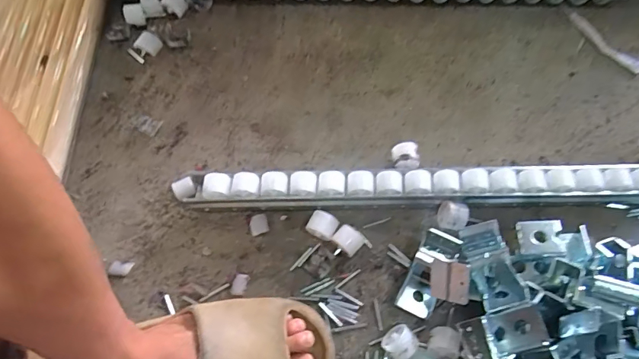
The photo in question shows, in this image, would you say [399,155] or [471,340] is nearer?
[471,340]

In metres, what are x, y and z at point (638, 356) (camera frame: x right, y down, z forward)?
(0.315, 0.174, 0.373)

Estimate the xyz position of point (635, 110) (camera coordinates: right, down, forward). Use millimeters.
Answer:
(450, -99, 564)

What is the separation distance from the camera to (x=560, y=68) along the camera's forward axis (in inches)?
23.82

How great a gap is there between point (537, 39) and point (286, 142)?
41.0 centimetres

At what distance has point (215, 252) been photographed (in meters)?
0.559

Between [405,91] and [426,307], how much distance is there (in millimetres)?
317

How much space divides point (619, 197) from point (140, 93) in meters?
0.685

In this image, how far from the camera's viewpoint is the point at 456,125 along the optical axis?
585mm

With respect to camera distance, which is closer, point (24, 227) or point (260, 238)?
point (24, 227)

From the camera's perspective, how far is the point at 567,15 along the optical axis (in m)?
0.642

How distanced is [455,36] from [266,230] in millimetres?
403

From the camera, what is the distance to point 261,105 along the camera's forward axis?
652 mm

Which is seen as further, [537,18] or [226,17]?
[226,17]

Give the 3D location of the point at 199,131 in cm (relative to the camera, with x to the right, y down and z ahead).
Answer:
(-16.7, -6.6, 64.6)

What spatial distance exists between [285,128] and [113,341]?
13.74 inches

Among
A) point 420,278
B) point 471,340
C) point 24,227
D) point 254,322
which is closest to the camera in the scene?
point 24,227

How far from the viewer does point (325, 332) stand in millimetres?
462

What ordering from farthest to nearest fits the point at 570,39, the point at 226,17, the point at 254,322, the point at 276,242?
the point at 226,17 > the point at 570,39 > the point at 276,242 > the point at 254,322

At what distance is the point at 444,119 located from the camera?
0.592m

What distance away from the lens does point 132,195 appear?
61.1cm

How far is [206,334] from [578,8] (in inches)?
27.52

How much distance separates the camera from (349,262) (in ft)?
1.739
